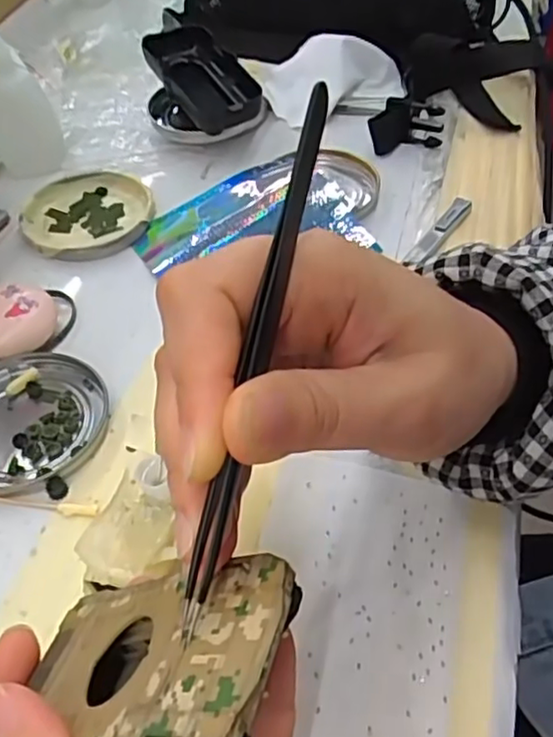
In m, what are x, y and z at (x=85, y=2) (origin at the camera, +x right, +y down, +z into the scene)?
(-0.187, -0.362, 0.674)

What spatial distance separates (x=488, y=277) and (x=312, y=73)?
1.175 ft

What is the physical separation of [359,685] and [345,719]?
1.2 centimetres

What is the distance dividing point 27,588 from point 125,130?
0.349 metres

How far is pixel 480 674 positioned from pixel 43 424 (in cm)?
22.4

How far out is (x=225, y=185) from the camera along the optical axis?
43.3cm

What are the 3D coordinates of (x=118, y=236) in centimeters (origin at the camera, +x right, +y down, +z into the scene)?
(-9.8, -8.2, 41.8)

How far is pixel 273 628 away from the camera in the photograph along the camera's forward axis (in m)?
0.142

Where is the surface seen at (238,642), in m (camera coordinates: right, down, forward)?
(-0.008, 0.061, 0.143)

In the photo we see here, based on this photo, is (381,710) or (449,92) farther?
(449,92)

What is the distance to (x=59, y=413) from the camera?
32.7 centimetres

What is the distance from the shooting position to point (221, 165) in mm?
472

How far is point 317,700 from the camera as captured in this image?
0.234 meters

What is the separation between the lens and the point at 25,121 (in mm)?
448

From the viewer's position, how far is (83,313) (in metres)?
0.382

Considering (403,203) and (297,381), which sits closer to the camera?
(297,381)

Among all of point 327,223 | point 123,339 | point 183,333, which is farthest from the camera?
point 327,223

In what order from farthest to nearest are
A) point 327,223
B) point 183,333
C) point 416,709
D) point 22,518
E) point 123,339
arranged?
point 327,223
point 123,339
point 22,518
point 416,709
point 183,333

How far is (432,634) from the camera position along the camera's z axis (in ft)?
0.804

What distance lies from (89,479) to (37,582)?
0.163ft

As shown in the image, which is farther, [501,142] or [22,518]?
[501,142]

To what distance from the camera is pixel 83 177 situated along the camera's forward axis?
44.9 centimetres

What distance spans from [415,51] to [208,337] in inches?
16.80
